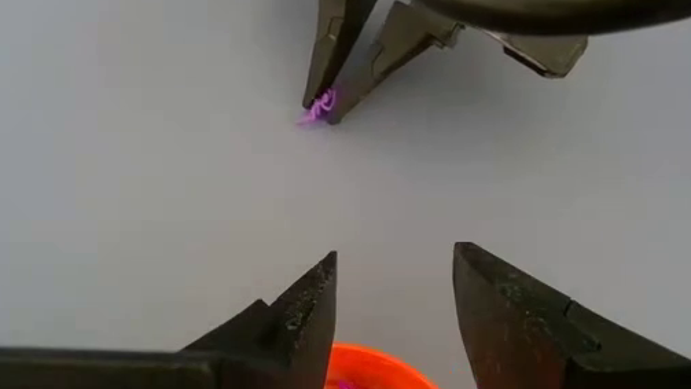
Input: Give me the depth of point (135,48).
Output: 26 centimeters.
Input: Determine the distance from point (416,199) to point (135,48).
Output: 19 centimeters.
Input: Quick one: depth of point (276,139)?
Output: 24 centimeters.
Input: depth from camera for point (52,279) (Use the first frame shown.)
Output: 22 centimeters.
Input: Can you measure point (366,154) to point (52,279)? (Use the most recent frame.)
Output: 17 centimeters.
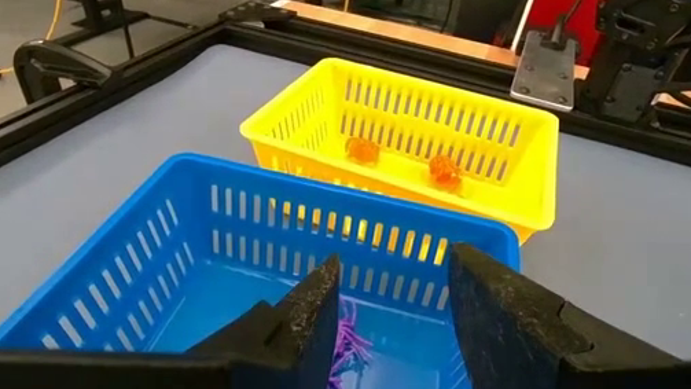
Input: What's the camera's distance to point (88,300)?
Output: 15 centimeters.
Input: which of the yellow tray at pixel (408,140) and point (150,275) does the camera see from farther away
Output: The yellow tray at pixel (408,140).
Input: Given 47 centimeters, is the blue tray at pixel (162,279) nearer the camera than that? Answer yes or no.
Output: Yes.
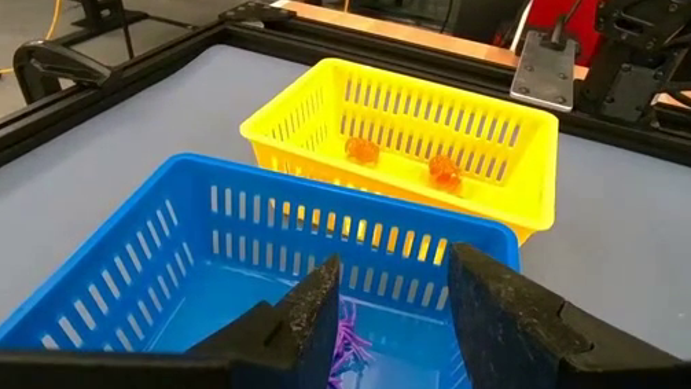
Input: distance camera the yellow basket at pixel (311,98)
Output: 28 centimeters.
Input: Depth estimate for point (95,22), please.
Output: 243 centimeters.
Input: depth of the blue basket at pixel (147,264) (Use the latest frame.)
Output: 18 centimeters.
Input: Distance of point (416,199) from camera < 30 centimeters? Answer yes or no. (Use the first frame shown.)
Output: Yes.
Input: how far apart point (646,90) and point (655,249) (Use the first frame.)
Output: 10 centimeters.
